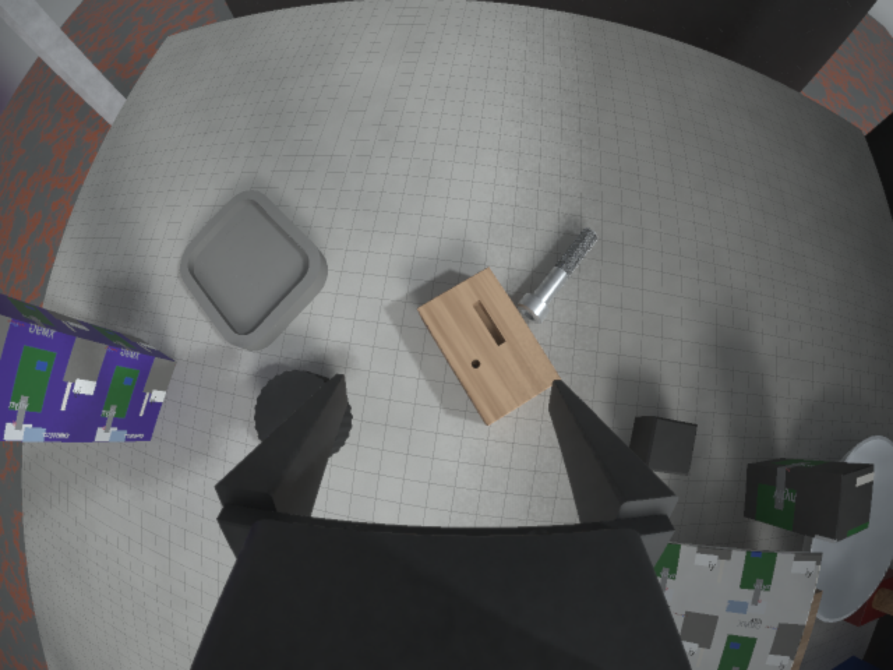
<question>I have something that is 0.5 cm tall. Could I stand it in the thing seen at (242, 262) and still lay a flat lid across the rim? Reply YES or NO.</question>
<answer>YES</answer>
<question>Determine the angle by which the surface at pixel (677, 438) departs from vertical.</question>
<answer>90°</answer>
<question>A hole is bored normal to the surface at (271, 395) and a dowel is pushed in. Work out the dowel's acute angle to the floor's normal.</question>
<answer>0°</answer>
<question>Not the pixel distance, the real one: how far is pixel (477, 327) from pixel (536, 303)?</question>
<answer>3.9 cm</answer>
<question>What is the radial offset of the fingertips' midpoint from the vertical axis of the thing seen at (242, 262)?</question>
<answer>16.8 cm</answer>
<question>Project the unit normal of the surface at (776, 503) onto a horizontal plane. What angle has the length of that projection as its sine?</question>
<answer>90°</answer>
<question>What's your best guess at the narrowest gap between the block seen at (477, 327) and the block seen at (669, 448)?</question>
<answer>5.9 cm</answer>
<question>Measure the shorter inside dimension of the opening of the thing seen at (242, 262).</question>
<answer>7.1 cm</answer>
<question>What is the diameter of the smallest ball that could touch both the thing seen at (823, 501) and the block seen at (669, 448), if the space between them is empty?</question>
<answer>7.0 cm</answer>
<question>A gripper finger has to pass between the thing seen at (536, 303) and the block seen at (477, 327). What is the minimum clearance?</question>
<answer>0.5 cm</answer>
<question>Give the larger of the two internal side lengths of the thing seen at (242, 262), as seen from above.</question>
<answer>8.9 cm</answer>
